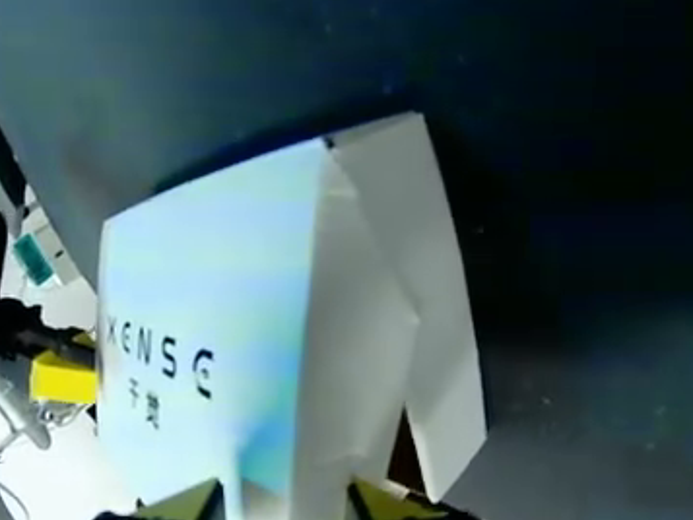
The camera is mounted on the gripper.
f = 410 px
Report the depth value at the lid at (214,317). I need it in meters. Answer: It's 0.114 meters away.
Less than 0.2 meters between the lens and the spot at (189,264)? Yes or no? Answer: Yes
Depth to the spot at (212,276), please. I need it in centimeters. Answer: About 11.7 centimeters.
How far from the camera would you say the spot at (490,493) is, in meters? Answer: About 0.194 meters from the camera.
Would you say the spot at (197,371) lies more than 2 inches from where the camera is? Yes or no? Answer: Yes
